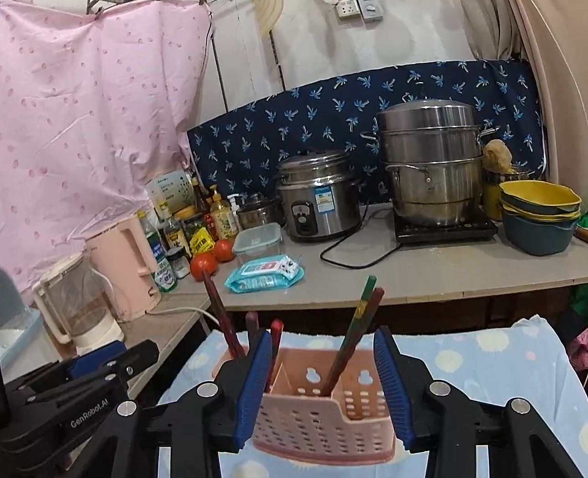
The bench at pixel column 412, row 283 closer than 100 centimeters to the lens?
yes
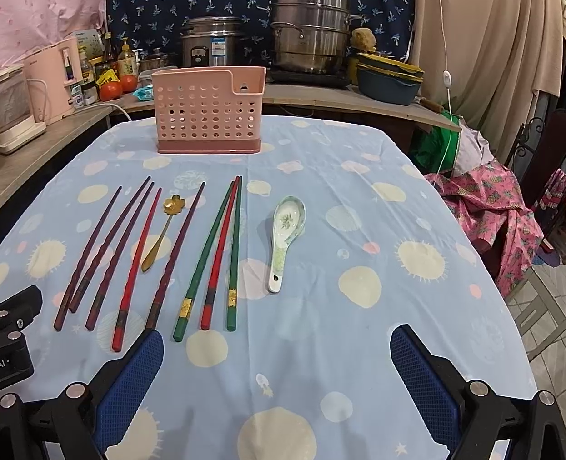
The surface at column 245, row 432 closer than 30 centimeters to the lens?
yes
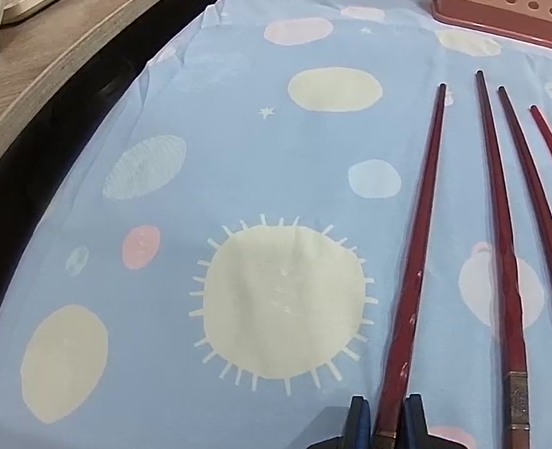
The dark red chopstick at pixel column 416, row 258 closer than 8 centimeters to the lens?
no
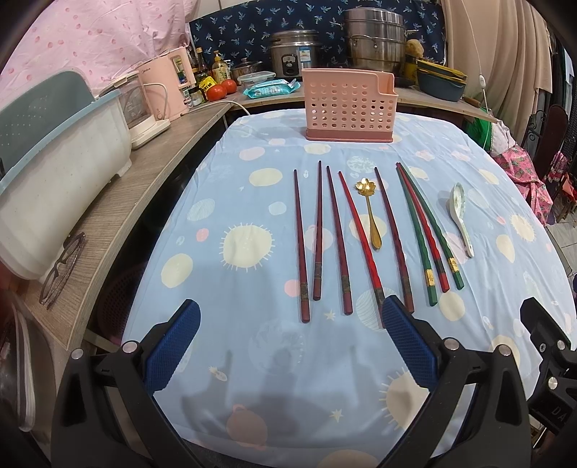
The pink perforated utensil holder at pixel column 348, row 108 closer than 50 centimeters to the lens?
yes
